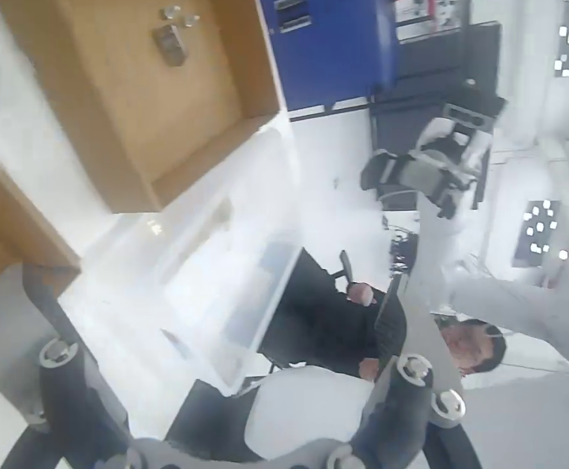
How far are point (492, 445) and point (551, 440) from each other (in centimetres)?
6.2

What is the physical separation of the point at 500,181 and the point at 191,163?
287.56 inches

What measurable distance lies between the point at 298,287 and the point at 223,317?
822 mm

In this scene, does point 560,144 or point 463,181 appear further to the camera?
point 560,144

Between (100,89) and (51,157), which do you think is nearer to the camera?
(100,89)

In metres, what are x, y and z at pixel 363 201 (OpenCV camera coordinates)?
(1.121, -0.464, 4.735)

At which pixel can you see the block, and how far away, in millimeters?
[170, 44], 359 millimeters

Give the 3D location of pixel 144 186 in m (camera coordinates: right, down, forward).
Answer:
(-0.121, -0.042, 0.260)

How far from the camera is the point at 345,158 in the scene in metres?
3.938

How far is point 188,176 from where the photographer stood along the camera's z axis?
1.132 feet

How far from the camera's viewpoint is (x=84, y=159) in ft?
0.877

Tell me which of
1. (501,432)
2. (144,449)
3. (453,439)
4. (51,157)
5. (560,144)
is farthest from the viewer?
(560,144)

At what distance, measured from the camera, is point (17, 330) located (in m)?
0.066

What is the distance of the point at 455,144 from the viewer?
1.674 feet

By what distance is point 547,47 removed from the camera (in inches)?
205.26

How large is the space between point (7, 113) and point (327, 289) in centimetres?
120.4

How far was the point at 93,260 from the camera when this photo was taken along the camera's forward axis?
0.279 m

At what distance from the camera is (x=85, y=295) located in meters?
0.271
